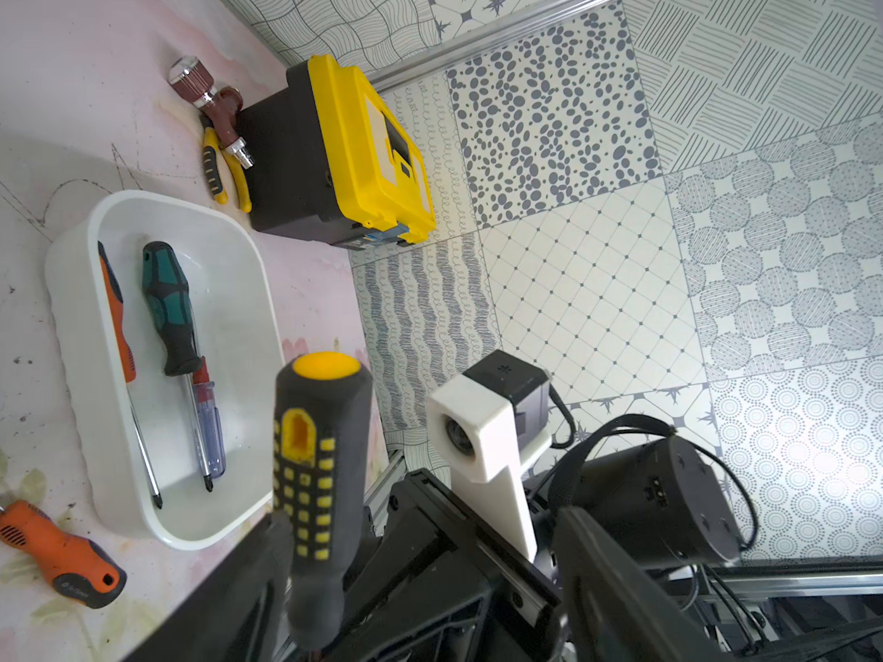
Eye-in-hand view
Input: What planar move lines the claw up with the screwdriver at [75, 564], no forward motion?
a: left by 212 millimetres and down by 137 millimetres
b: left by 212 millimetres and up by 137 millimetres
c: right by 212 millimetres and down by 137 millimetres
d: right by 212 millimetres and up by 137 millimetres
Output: a
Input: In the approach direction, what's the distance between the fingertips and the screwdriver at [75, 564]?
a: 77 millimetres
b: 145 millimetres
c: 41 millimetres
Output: a
